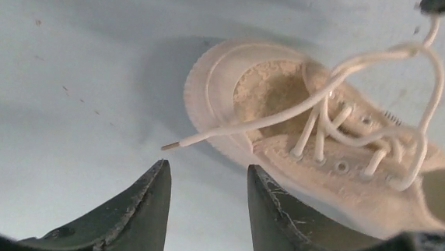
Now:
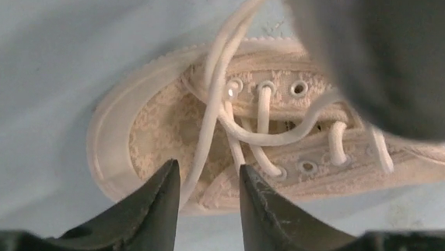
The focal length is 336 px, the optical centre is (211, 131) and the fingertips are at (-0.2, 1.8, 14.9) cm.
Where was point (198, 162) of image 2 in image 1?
[282, 116]
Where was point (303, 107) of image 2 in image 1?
[365, 131]
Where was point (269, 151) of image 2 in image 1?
[327, 141]
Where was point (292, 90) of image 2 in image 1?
[362, 118]
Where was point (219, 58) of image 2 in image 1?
[339, 73]
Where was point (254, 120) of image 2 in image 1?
[332, 118]
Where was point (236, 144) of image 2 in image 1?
[313, 123]
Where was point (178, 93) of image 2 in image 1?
[294, 71]
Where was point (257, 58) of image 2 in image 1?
[350, 90]
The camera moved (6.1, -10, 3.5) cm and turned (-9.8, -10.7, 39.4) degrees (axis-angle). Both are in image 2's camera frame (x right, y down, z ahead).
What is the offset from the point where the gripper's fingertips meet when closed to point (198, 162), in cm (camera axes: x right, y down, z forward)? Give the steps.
Match in image 1: (282, 116)
Lens distortion: small
With the camera's turn undone = (282, 116) rotated by (9.8, 10.7, -39.4) degrees = (301, -9)
Shift in y = -9 - 162 = -171 px
Pixels from centre = -9 - 131 = -140 px
Depth = (focal length * move down - pixels from centre * move ahead) / shift = (336 * (-10) - (-140) * 3.5) / (-171) = (-3360 - (-490)) / (-171) = -2870 / (-171) = 16.8 cm
Right of the camera = (x - centre x) * depth / focal length = (198 - 211) * 16.8 / 336 = -0.7 cm
Down from the camera = (y - centre y) * depth / focal length = (162 - 131) * 16.8 / 336 = 1.6 cm
Offset = (right, down, depth) - fingertips = (-0.7, 1.6, 16.8) - (-0.2, 1.8, 14.9) = (-0.5, -0.2, 1.9) cm
Between the fingers? maybe
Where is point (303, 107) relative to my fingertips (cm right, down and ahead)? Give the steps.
Match in image 1: (365, 131)
Lens distortion: small
With the camera's turn undone = (365, 131) rotated by (9.8, 10.7, -39.4) degrees = (390, -62)
Shift in y = -62 - 107 = -169 px
Pixels from centre = -62 - 131 = -193 px
Depth = (focal length * move down - pixels from centre * move ahead) / shift = (336 * (-10) - (-193) * 3.5) / (-169) = (-3360 - (-675.5)) / (-169) = -2684.5 / (-169) = 15.9 cm
Right of the camera = (x - centre x) * depth / focal length = (303 - 211) * 15.9 / 336 = 4.4 cm
Down from the camera = (y - centre y) * depth / focal length = (107 - 131) * 15.9 / 336 = -1.1 cm
Offset = (right, down, depth) - fingertips = (4.4, -1.1, 15.9) - (-0.2, 1.8, 14.9) = (4.6, -2.9, 1.0) cm
Between the fingers? no
